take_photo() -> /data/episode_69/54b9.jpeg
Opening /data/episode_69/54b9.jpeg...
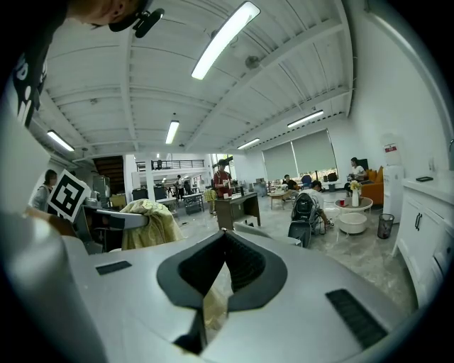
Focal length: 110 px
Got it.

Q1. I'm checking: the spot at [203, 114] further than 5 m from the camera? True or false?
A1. false

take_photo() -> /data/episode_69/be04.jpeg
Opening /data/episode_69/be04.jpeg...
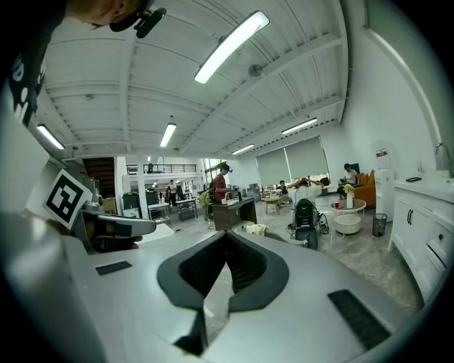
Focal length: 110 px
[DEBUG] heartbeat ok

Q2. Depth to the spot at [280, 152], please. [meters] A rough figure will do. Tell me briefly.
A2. Around 4.2 m.

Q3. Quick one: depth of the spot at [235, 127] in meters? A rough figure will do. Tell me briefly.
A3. 3.2 m from the camera.

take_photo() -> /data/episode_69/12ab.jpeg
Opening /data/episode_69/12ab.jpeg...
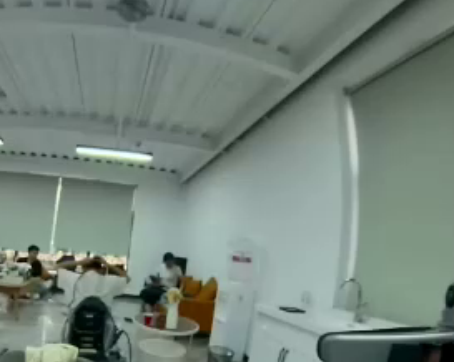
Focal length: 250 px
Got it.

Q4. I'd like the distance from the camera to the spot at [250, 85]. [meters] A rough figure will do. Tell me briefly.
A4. Approximately 2.8 m.

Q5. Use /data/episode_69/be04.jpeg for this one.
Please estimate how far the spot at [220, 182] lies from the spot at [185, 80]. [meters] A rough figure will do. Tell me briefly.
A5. approx 2.0 m

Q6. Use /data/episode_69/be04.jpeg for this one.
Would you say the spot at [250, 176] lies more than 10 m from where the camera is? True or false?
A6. false

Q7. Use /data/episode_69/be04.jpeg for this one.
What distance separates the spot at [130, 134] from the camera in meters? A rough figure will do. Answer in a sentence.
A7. It's roughly 2.3 m from the lens.

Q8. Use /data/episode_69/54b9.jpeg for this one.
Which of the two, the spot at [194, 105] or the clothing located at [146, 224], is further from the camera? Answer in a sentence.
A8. The spot at [194, 105] is the more distant one.

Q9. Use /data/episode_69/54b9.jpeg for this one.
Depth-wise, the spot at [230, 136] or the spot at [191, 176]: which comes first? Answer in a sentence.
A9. The nearer one is the spot at [230, 136].

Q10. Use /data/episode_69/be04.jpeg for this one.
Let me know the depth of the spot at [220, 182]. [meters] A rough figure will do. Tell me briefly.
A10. Roughly 2.2 m.

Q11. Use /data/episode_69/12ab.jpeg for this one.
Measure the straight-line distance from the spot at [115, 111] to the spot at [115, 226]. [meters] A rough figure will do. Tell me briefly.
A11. Estimated: 2.1 m.

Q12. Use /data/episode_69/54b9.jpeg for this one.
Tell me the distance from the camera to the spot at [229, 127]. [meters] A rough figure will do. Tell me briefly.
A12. Approximately 3.4 m.

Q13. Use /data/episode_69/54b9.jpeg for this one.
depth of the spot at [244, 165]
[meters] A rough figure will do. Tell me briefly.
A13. 5.0 m, roughly.

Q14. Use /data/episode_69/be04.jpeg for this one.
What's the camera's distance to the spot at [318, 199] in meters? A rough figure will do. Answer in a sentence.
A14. The depth is 3.2 m.

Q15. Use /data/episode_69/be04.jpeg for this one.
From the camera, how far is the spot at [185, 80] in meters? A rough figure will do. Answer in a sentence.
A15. It's roughly 1.3 m from the lens.

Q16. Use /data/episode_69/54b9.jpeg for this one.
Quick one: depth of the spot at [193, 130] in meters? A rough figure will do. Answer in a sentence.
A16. It's roughly 3.2 m from the lens.

